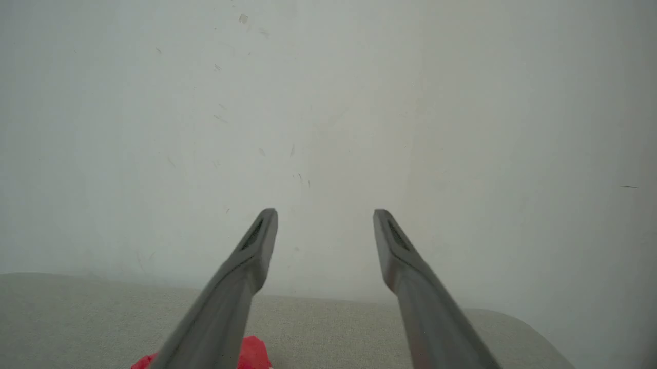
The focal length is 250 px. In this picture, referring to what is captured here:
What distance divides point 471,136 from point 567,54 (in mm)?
202

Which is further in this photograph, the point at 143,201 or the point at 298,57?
the point at 143,201

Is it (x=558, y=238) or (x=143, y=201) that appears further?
(x=143, y=201)

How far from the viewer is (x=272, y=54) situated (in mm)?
464

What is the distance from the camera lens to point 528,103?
43.9cm

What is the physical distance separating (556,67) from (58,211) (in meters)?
1.101

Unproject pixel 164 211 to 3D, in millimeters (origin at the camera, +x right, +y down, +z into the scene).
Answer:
(-368, 64, 571)

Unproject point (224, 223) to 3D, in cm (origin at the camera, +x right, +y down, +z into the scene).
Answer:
(-22.8, 8.8, 56.2)

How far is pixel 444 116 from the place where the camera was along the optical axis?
45.9 cm

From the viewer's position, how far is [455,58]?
0.433 m

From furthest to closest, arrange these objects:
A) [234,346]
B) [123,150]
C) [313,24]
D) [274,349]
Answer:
[123,150] → [313,24] → [274,349] → [234,346]

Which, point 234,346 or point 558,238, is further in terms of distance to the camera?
point 558,238

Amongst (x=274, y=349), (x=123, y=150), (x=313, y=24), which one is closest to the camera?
(x=274, y=349)

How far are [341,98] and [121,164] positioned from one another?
50.0 centimetres

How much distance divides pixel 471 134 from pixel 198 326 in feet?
1.683

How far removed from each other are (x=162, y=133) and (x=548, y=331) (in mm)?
935

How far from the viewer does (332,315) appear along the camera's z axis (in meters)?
0.404

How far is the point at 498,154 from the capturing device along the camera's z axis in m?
0.466

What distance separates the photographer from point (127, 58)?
19.38 inches

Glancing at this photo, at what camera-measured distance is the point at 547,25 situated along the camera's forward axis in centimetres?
40.3

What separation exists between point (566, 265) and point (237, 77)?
760 millimetres

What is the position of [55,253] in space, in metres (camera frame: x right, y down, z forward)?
(-0.707, 0.184, 0.632)

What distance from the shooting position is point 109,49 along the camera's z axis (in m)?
0.490
